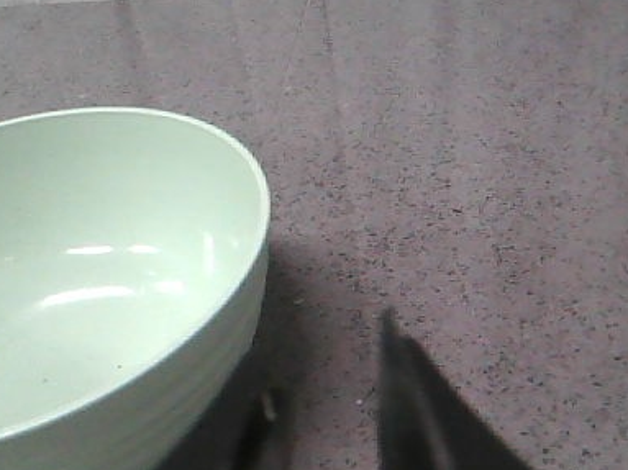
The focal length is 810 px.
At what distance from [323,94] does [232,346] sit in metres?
0.334

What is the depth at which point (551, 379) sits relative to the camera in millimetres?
357

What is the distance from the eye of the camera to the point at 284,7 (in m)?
0.723

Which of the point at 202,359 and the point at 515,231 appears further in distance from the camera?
the point at 515,231

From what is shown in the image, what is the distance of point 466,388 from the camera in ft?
1.171

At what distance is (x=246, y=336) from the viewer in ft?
0.999

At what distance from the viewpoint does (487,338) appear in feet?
1.243

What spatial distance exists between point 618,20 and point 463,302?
0.348 meters

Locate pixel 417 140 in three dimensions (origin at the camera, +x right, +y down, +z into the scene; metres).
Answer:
(0.067, -0.062, 0.522)

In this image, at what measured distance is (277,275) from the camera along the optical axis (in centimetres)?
42.9

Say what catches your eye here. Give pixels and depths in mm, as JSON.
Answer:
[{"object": "green bowl", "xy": [10, 303], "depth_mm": 397}]

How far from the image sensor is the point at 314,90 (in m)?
0.591

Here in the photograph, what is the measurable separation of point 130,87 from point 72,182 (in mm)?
245

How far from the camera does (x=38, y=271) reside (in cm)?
40.5

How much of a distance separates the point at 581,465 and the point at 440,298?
10.8 centimetres

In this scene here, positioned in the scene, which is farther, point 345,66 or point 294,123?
point 345,66

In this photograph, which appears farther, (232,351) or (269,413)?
(232,351)

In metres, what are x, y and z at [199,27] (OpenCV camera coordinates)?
(-0.102, -0.184, 0.705)
